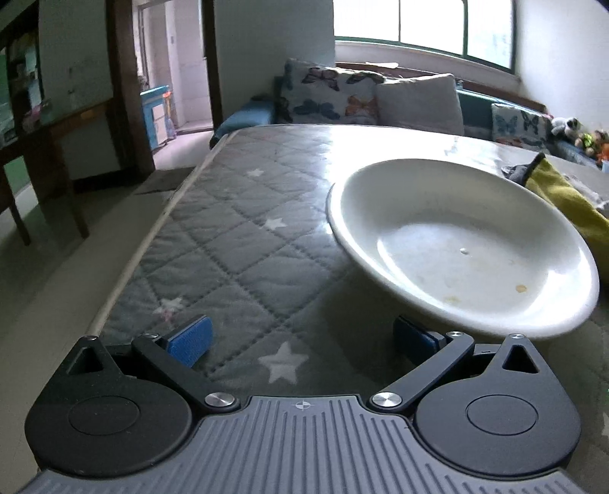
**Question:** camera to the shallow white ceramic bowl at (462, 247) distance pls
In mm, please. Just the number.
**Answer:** 208

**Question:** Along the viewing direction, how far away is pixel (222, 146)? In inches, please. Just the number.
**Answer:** 17.5

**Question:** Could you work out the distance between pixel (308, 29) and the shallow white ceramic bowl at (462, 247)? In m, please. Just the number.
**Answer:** 1.861

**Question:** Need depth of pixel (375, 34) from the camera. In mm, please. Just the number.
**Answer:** 1937

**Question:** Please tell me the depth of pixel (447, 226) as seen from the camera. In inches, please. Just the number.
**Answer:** 9.2

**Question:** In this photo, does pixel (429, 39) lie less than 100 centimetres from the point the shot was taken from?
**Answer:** nope

